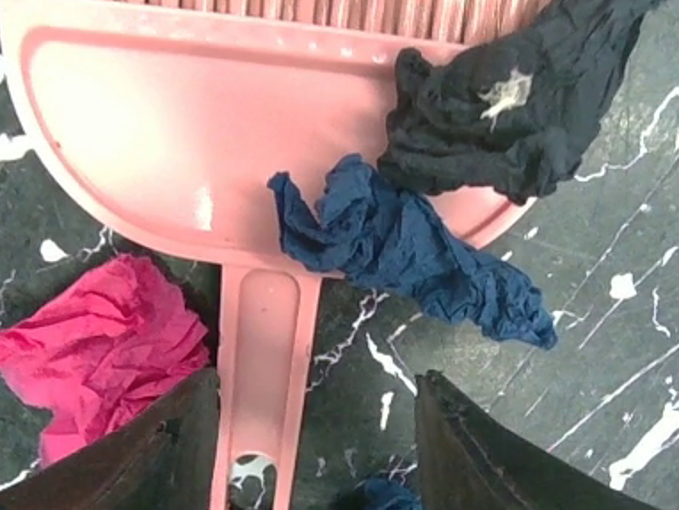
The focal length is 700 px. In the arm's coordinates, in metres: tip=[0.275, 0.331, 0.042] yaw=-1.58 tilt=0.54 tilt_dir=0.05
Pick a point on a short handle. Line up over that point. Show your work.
Short handle: pixel (269, 343)
Where the gripper would land: (318, 350)
Error right in the image ≈ -0.012 m
Error up in the image ≈ 0.002 m
Image right, in the arm's axes = (cos(yaw), sin(yaw)) = (cos(-1.58), sin(-1.58)) = (-0.009, -1.000)
Image up, in the arm's axes = (-sin(yaw), cos(yaw)) = (1.000, -0.009)
Move = error right · image right + error up · image up = -0.012 · (-0.009, -1.000) + 0.002 · (1.000, -0.009) = (0.002, 0.012) m
Goal = tip + move = (0.275, 0.331) + (0.002, 0.012) = (0.277, 0.343) m
Length of the move = √(0.002² + 0.012²) = 0.012 m
Lined up before moving (within 0.02 m)? 0.012 < 0.02, so yes
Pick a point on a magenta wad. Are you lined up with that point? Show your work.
Magenta wad: pixel (107, 352)
Where the gripper would land: (318, 350)
Error right in the image ≈ -0.050 m
Error up in the image ≈ 0.001 m
Image right, in the arm's axes = (cos(yaw), sin(yaw)) = (cos(-1.58), sin(-1.58)) = (-0.009, -1.000)
Image up, in the arm's axes = (-sin(yaw), cos(yaw)) = (1.000, -0.009)
Move = error right · image right + error up · image up = -0.050 · (-0.009, -1.000) + 0.001 · (1.000, -0.009) = (0.001, 0.050) m
Goal = tip + move = (0.275, 0.331) + (0.001, 0.050) = (0.276, 0.381) m
Length of the move = √(0.001² + 0.050²) = 0.050 m
Lined up (within 0.02 m)? 0.050 ≥ 0.02, so no
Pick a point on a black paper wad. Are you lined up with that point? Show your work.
Black paper wad: pixel (569, 41)
Where the gripper would land: (318, 350)
Error right in the image ≈ 0.046 m
Error up in the image ≈ 0.070 m
Image right, in the arm's axes = (cos(yaw), sin(yaw)) = (cos(-1.58), sin(-1.58)) = (-0.009, -1.000)
Image up, in the arm's axes = (-sin(yaw), cos(yaw)) = (1.000, -0.009)
Move = error right · image right + error up · image up = 0.046 · (-0.009, -1.000) + 0.070 · (1.000, -0.009) = (0.070, -0.047) m
Goal = tip + move = (0.275, 0.331) + (0.070, -0.047) = (0.345, 0.284) m
Length of the move = √(0.070² + (-0.047)²) = 0.084 m
Lined up (within 0.02 m)? 0.084 ≥ 0.02, so no
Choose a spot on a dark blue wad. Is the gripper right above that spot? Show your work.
Dark blue wad: pixel (400, 246)
Where the gripper would land: (318, 350)
Error right in the image ≈ 0.017 m
Error up in the image ≈ 0.034 m
Image right, in the arm's axes = (cos(yaw), sin(yaw)) = (cos(-1.58), sin(-1.58)) = (-0.009, -1.000)
Image up, in the arm's axes = (-sin(yaw), cos(yaw)) = (1.000, -0.009)
Move = error right · image right + error up · image up = 0.017 · (-0.009, -1.000) + 0.034 · (1.000, -0.009) = (0.034, -0.017) m
Goal = tip + move = (0.275, 0.331) + (0.034, -0.017) = (0.309, 0.314) m
Length of the move = √(0.034² + (-0.017)²) = 0.038 m
Lined up (within 0.02 m)? 0.038 ≥ 0.02, so no
